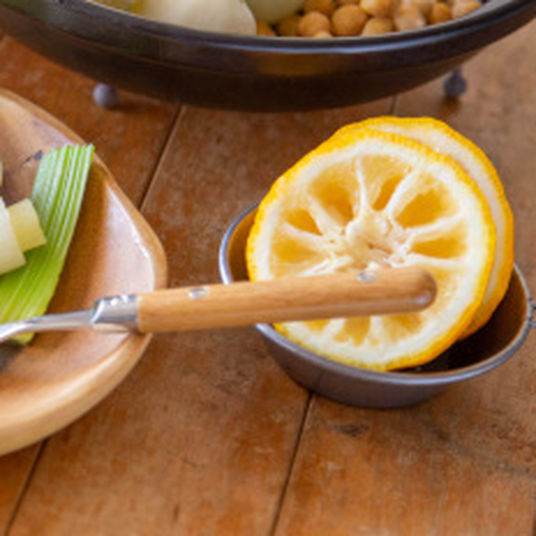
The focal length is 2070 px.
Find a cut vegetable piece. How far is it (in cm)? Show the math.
Location: (51, 255)
Opposite edges: (3, 322), (84, 146)
Span in the image = √((84 − 3)² + (322 − 146)²) = 194 px
True span ≈ 6.7 cm
Distance = focal length × true span ÷ span in the image = 2070 × 6.7 ÷ 194 = 71.5 cm
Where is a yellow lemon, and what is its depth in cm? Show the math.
Location: (377, 232)
Opposite edges: (287, 172), (472, 315)
Span in the image = √((472 − 287)² + (315 − 172)²) = 234 px
True span ≈ 7.9 cm
Distance = focal length × true span ÷ span in the image = 2070 × 7.9 ÷ 234 = 69.9 cm
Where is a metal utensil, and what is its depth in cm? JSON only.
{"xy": [183, 315], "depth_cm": 66.1}
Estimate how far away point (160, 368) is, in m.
0.720
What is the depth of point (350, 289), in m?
0.657
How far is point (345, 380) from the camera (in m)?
0.693
